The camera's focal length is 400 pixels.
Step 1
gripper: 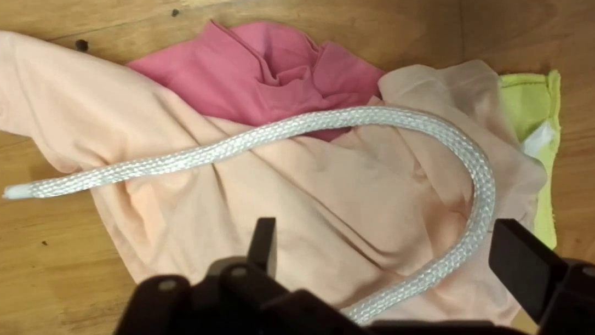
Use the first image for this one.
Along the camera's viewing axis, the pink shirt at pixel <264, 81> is 11.3 inches out.
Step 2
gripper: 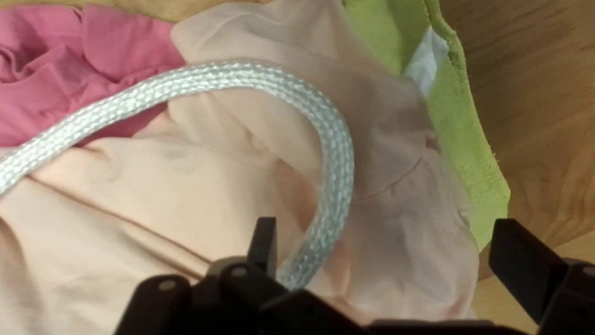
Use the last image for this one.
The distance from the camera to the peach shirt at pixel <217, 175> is 7.7 inches.
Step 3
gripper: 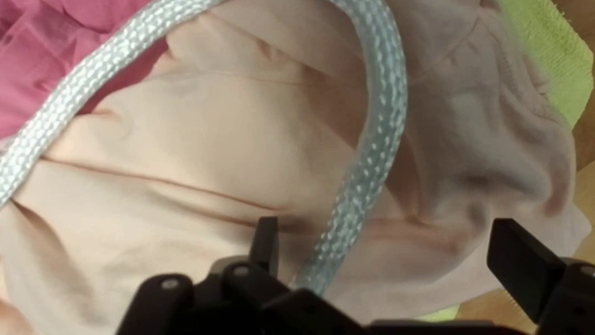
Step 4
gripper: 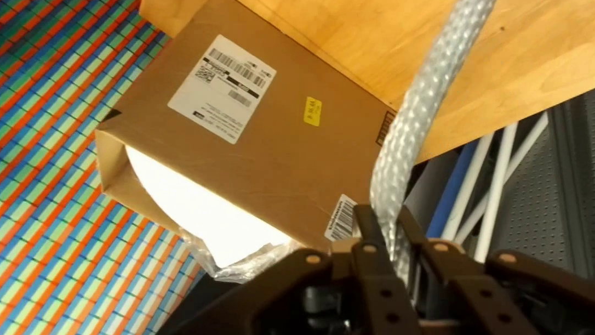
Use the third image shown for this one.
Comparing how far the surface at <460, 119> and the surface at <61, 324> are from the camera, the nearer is the surface at <460, 119>.
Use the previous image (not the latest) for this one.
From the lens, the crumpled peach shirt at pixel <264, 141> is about 6.6 inches away.
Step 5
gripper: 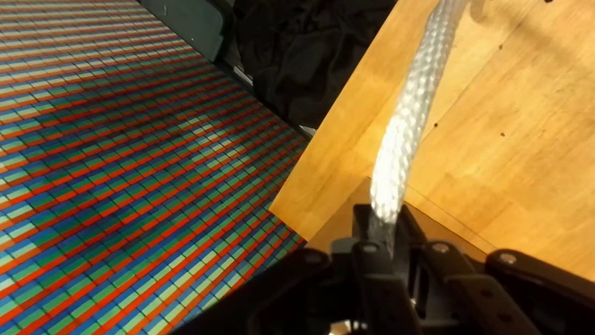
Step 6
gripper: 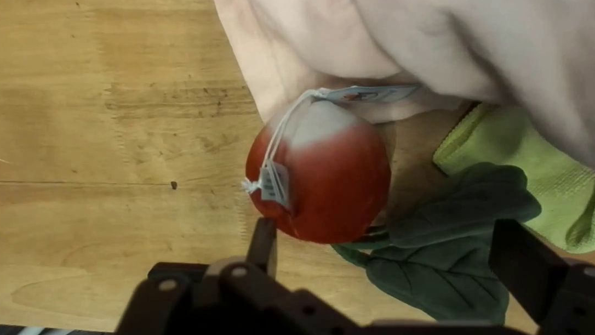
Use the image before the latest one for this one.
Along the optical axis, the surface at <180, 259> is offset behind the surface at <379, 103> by 12.3 inches.
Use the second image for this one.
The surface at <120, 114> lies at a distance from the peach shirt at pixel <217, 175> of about 2.4 inches.
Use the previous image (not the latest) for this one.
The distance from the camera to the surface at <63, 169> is 36.7 inches.
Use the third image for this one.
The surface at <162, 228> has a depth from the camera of 7.2 inches.
